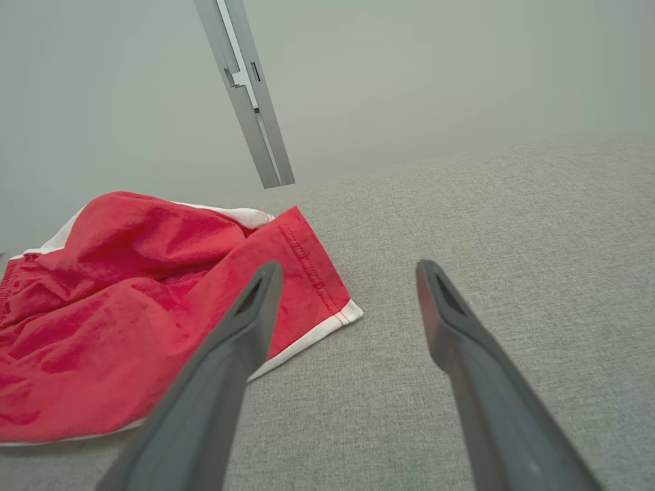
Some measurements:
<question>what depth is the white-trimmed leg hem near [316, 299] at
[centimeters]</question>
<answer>22.6 cm</answer>
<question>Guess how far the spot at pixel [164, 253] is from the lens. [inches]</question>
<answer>10.6 in</answer>
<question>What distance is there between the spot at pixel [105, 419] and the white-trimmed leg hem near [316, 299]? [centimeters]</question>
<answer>14.1 cm</answer>
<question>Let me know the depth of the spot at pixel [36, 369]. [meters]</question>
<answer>0.230 m</answer>
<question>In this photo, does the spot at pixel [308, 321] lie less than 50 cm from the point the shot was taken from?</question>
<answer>yes</answer>
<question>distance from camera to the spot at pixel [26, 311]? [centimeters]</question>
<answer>27.2 cm</answer>
